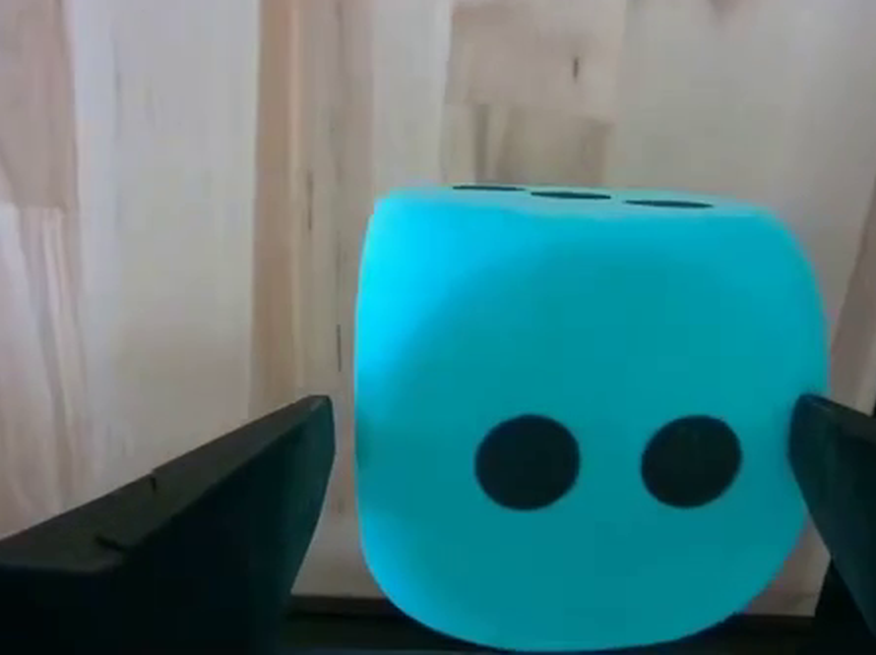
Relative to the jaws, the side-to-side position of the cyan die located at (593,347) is 0.3 centimetres right.
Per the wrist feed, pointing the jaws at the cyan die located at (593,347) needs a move up.
